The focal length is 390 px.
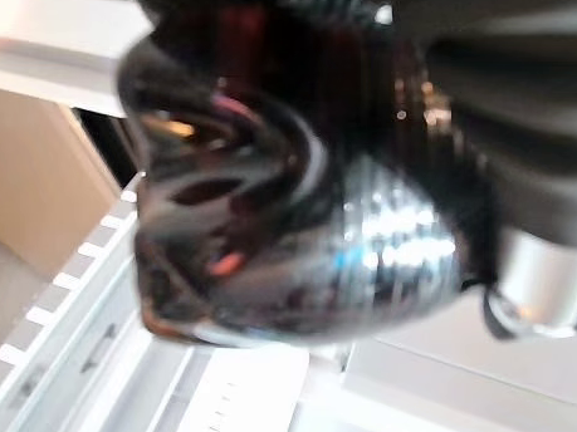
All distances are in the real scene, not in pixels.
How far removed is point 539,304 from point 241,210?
7.5 cm

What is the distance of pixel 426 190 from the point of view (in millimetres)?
94

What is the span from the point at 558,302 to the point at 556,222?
1.11 inches

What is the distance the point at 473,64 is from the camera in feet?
0.196

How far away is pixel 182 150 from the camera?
0.294 ft

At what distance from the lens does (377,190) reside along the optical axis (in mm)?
95

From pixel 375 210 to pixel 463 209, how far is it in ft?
0.068

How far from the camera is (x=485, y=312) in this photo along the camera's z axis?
0.345ft

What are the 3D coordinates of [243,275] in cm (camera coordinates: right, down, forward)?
(-1.0, 1.4, 9.2)

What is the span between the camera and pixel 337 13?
0.087m

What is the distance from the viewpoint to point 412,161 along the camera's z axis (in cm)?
9.2

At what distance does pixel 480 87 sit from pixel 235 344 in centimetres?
7.9

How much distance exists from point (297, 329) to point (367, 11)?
0.072 metres

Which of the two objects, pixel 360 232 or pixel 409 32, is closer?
pixel 409 32

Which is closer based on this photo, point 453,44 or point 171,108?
point 453,44

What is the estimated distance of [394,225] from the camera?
0.095 meters

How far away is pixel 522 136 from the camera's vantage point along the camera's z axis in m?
0.061

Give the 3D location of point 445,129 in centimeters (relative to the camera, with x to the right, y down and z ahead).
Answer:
(3.4, -1.9, 8.4)

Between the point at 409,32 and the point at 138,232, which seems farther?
the point at 138,232

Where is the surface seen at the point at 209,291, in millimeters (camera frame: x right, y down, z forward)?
(-18, 18, 93)

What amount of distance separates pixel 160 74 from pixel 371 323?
0.245 ft
